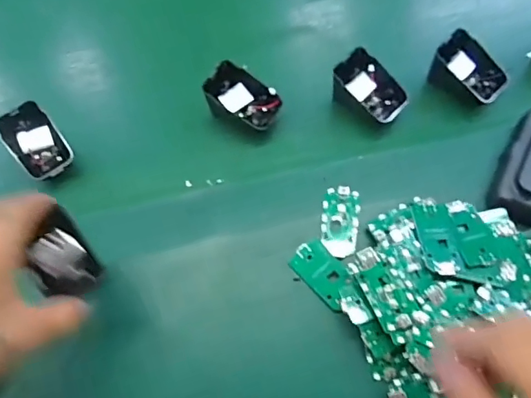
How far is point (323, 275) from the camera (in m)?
0.39
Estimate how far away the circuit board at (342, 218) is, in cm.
40.7
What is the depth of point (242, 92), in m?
0.43
